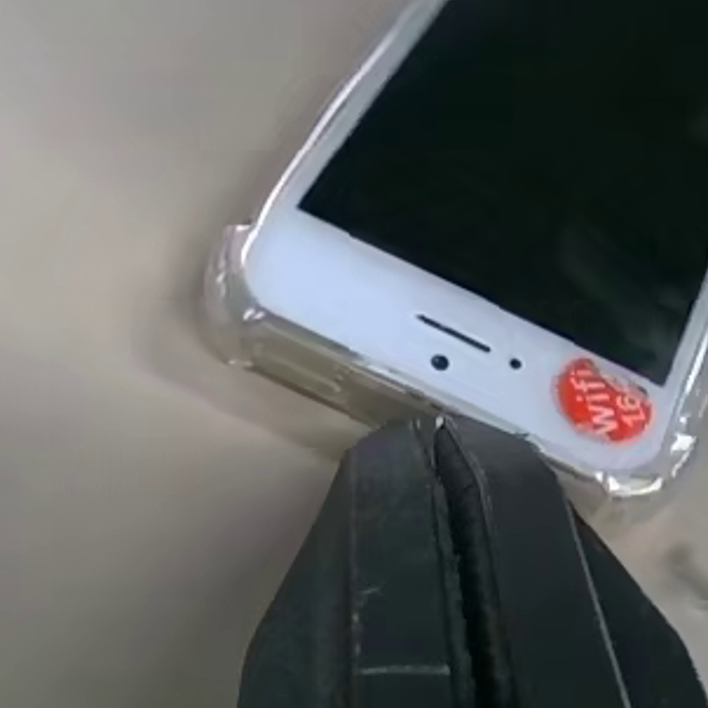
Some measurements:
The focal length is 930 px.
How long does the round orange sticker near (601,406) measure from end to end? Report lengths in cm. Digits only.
1.1
